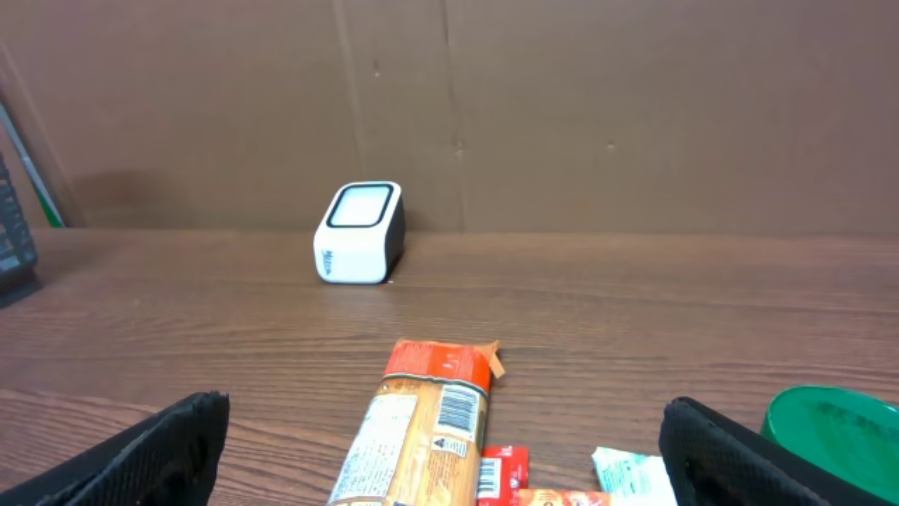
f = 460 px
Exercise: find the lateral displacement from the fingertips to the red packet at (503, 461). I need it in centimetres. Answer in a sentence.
Laterally, the red packet at (503, 461) lies away from the gripper tips by 3.6 cm to the right.

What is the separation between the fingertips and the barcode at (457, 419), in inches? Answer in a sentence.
The barcode at (457, 419) lies roughly 8.6 in from the fingertips.

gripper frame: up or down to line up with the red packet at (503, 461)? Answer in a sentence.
In the gripper's frame, the vertical direction toward the red packet at (503, 461) is down.

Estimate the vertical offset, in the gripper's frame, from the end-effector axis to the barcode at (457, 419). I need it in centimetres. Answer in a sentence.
For the arm to point straight at the barcode at (457, 419), its up/down shift in the tool frame is 15.5 cm down.

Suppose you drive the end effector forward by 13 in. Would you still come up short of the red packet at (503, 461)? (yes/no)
no

